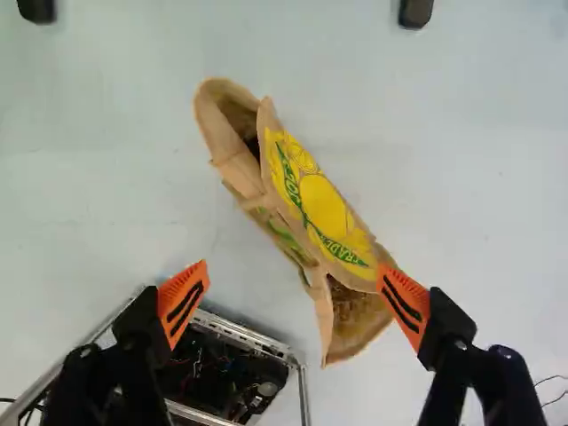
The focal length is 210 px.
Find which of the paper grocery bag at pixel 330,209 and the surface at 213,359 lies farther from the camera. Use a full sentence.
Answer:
As for the paper grocery bag at pixel 330,209 and the surface at 213,359, the farther away is the surface at 213,359.
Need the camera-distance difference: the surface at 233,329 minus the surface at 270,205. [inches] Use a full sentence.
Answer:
From the camera, the surface at 233,329 is more distant than the surface at 270,205 by 13.4 inches.
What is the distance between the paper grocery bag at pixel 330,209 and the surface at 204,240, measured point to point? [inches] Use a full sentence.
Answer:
Measured point to point, the paper grocery bag at pixel 330,209 and the surface at 204,240 are 15.0 inches apart.
